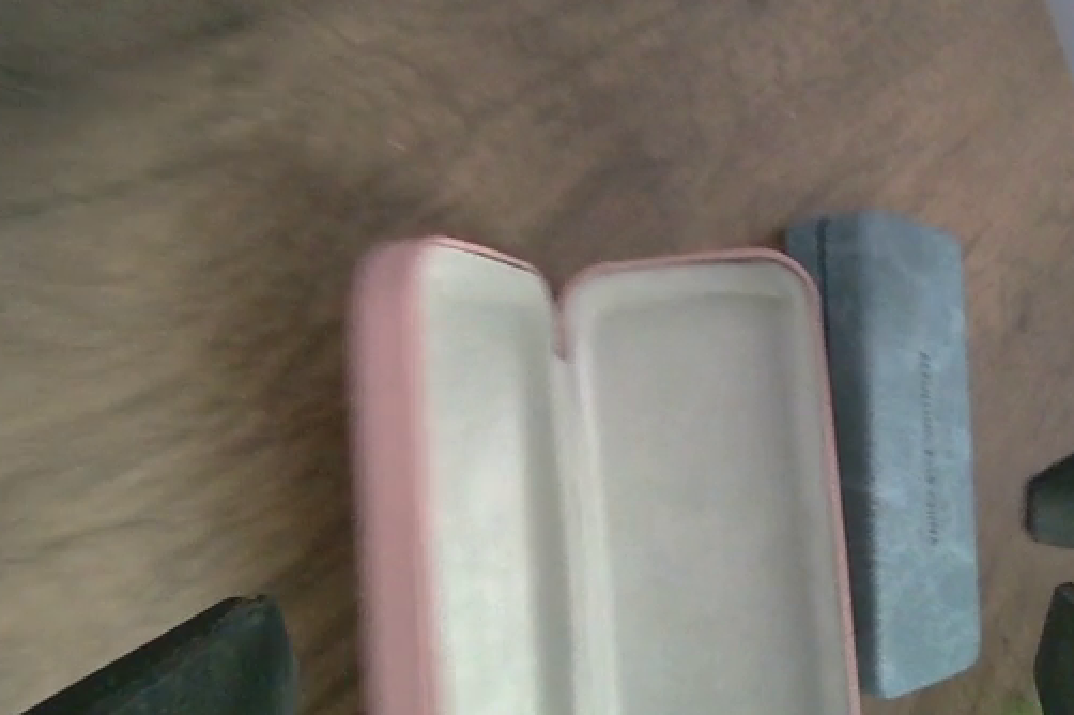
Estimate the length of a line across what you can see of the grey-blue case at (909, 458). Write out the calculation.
True size ≈ 16.2 cm
Edges: (867, 213), (947, 677)
Size in pixels = sqrt((947 - 867)^2 + (677 - 213)^2) = 471 px
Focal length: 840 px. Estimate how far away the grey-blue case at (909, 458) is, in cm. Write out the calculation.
Distance from the camera = focal length * true size / size in pixels = 840 * 16.2 / 471 = 28.9 cm
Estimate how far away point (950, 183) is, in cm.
39.0
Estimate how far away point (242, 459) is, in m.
0.177
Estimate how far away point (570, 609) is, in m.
0.217
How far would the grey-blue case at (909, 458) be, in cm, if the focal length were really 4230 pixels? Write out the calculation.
Distance from the camera = focal length * true size / size in pixels = 4230 * 16.2 / 471 = 145.5 cm
